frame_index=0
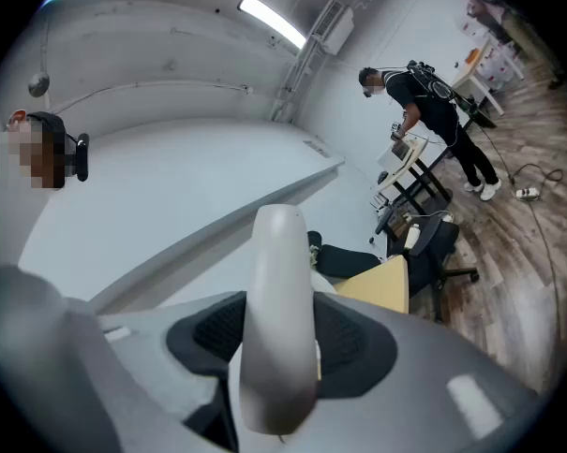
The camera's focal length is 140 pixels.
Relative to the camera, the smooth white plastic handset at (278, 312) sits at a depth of 9 cm.
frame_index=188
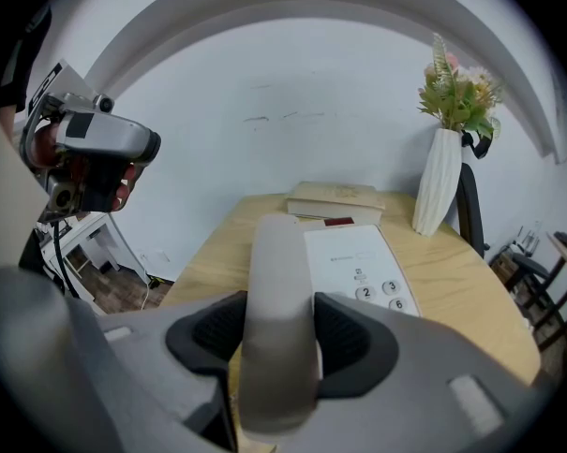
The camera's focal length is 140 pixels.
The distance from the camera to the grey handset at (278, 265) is 12 cm.
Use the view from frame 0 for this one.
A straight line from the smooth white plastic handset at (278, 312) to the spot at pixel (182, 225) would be 75 cm long.
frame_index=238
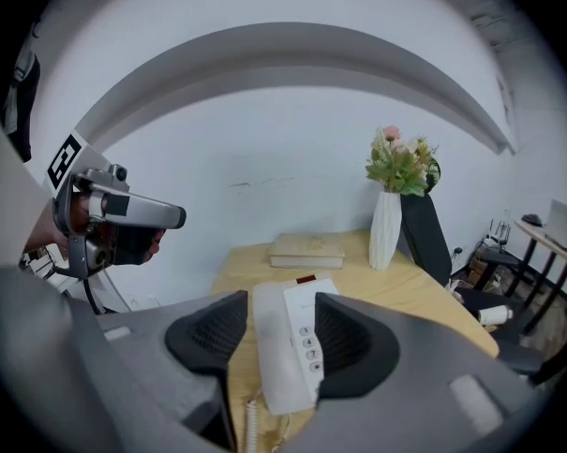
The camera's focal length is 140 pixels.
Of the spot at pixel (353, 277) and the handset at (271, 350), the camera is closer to the handset at (271, 350).
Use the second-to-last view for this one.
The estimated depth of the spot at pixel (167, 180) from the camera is 50 cm.
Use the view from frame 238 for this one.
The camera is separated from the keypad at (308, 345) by 18 cm.
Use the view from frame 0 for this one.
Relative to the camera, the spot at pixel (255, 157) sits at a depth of 136 cm.
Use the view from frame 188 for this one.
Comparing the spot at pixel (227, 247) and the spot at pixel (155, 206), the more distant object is the spot at pixel (155, 206).
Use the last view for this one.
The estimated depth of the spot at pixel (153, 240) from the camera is 14 cm.
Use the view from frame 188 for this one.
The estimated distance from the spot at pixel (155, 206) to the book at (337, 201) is 84 cm.
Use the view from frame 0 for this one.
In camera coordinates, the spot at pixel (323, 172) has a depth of 211 cm.
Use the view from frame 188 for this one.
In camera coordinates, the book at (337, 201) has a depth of 29 cm.
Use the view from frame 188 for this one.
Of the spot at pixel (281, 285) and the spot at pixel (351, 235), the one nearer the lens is the spot at pixel (281, 285).
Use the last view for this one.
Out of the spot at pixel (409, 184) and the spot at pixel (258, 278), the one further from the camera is the spot at pixel (258, 278).
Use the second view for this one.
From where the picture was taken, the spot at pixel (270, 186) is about 49 cm away.
